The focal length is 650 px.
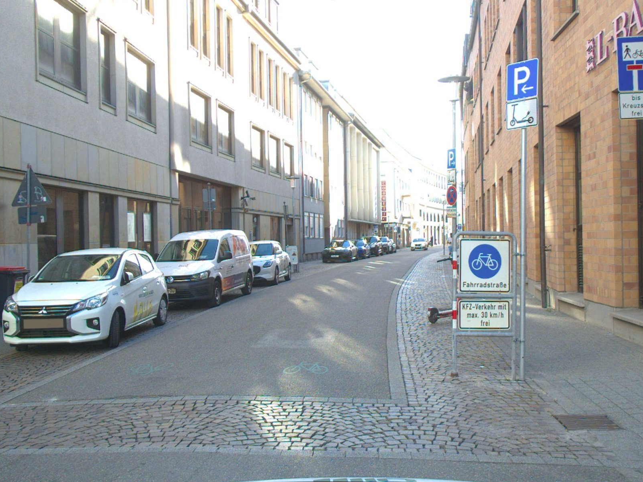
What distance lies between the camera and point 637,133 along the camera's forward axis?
32.1 feet

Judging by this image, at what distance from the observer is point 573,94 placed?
38.6 feet

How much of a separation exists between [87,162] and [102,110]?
169cm

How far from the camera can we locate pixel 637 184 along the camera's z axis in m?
9.78

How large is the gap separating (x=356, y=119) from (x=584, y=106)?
50218 millimetres

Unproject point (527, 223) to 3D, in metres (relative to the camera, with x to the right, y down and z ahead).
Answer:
(5.94, -0.47, 18.66)

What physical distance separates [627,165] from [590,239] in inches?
65.3

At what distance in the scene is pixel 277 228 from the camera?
124 feet

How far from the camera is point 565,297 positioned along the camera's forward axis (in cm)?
1239

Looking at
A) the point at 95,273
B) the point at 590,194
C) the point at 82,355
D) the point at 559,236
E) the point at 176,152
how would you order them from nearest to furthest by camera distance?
the point at 82,355 → the point at 590,194 → the point at 95,273 → the point at 559,236 → the point at 176,152

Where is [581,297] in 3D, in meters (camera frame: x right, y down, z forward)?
(4.81, 0.99, 11.95)

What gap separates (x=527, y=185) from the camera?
1872cm

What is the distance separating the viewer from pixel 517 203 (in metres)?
19.5

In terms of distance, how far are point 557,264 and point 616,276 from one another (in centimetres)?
320

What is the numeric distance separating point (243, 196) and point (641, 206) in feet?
75.8

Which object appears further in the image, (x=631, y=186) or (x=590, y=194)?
(x=590, y=194)

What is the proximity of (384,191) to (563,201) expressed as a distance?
66.5m

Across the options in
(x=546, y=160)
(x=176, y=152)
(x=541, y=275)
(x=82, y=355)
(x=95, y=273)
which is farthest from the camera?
(x=176, y=152)

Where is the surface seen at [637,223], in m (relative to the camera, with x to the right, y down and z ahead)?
(4.79, -0.26, 9.79)

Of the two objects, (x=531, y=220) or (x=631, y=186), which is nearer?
(x=631, y=186)

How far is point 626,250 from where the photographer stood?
9.82m

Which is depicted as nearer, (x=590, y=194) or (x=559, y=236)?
(x=590, y=194)

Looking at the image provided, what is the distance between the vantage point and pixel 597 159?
1061 centimetres
